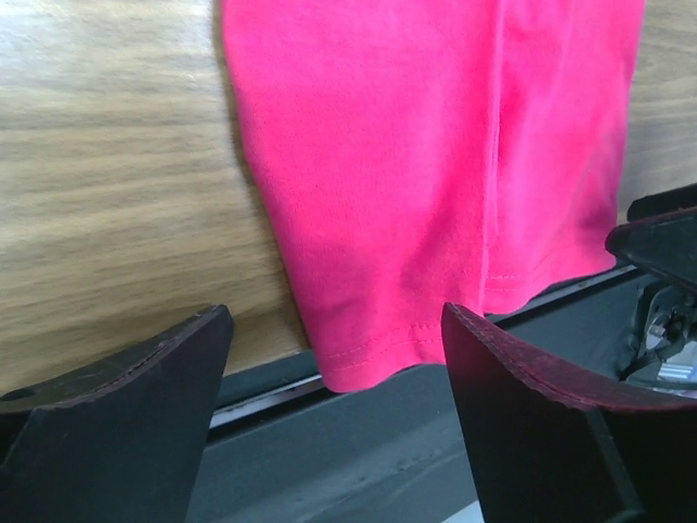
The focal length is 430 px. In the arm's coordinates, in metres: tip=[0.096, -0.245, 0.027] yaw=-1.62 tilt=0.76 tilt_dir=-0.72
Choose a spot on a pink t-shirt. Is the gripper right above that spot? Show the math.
Pink t-shirt: pixel (433, 142)
Where the gripper would land: (320, 303)
Error right in the image ≈ 0.048 m
Error up in the image ≈ 0.056 m
Image right, in the arm's axes = (cos(yaw), sin(yaw)) = (cos(-1.62), sin(-1.62)) = (-0.049, -0.999)
Image up, in the arm's axes = (-sin(yaw), cos(yaw)) = (0.999, -0.049)
Move = error right · image right + error up · image up = 0.048 · (-0.049, -0.999) + 0.056 · (0.999, -0.049) = (0.054, -0.051) m
New position = tip + move = (0.096, -0.245) + (0.054, -0.051) = (0.150, -0.296) m
Length of the move = √(0.054² + (-0.051)²) = 0.074 m
Lined up (within 0.02 m)? 0.074 ≥ 0.02, so no
